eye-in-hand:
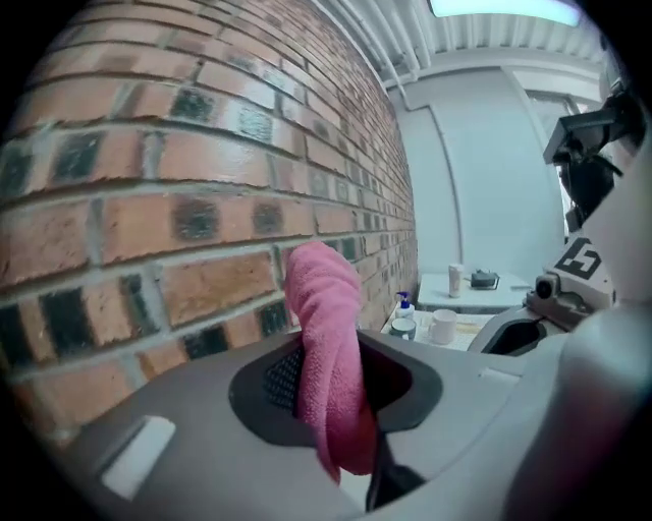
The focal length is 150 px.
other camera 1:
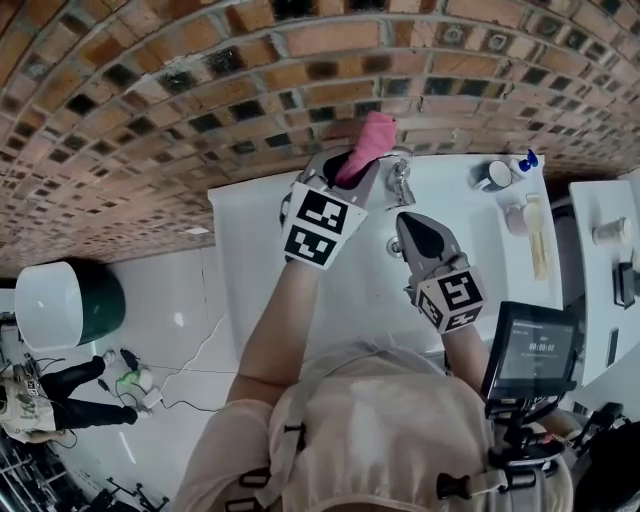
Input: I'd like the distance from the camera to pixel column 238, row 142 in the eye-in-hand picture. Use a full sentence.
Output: Pixel column 238, row 142 in the eye-in-hand picture appears at a camera distance of 12.9 cm.
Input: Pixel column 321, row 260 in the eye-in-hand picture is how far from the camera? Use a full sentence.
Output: In camera coordinates, pixel column 321, row 260 in the eye-in-hand picture has a depth of 11.4 cm.
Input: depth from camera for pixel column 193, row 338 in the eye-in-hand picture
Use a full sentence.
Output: The estimated depth of pixel column 193, row 338 in the eye-in-hand picture from the camera is 10.1 cm.
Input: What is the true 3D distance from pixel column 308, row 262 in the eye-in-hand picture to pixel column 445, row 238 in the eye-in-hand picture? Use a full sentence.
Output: Pixel column 445, row 238 in the eye-in-hand picture lies at a distance from pixel column 308, row 262 in the eye-in-hand picture of about 140.9 cm.
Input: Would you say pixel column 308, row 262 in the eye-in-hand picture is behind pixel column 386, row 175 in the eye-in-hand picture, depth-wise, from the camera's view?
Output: No
